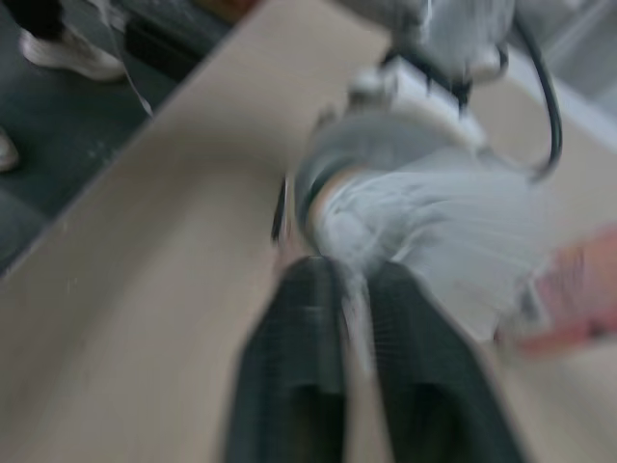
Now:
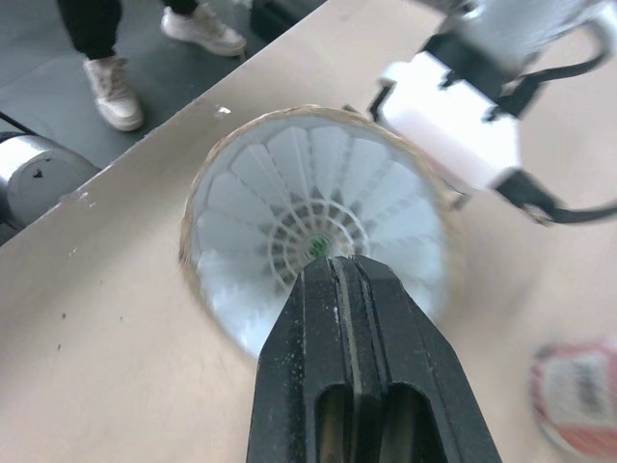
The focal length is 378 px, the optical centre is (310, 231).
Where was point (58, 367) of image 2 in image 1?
[95, 395]
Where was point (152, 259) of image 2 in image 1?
[158, 275]
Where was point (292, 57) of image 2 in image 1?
[232, 76]
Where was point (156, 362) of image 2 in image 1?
[189, 368]
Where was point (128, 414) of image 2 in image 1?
[177, 421]
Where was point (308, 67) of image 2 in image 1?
[249, 83]
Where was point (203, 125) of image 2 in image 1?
[170, 145]
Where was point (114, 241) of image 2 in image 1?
[115, 264]
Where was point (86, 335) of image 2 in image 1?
[114, 358]
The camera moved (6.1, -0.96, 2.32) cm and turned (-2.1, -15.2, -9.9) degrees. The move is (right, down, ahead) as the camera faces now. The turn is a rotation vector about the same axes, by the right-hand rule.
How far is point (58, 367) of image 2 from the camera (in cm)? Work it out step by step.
In image 1: (95, 395)
Lens distortion: small
Corrected for the turn = (95, 395) rotated by (2.1, 15.2, 9.9) degrees = (194, 336)
Parallax in x = 194 - 58 = 136 px
Pixels from centre = 194 - 310 = -116 px
Depth = (focal length * move right - pixels from centre * move ahead) / parallax = (378 * 6.1 - (-116) * 2.32) / 136 = (2305.8 - (-269.12)) / 136 = 2574.92 / 136 = 18.9 cm
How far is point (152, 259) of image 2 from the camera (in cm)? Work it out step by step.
In image 1: (158, 275)
Lens distortion: small
Corrected for the turn = (158, 275) rotated by (2.1, 15.2, 9.9) degrees = (262, 242)
Parallax in x = 262 - 152 = 110 px
Pixels from centre = 262 - 310 = -48 px
Depth = (focal length * move right - pixels from centre * move ahead) / parallax = (378 * 6.1 - (-48) * 2.32) / 110 = (2305.8 - (-111.36)) / 110 = 2417.16 / 110 = 22.0 cm
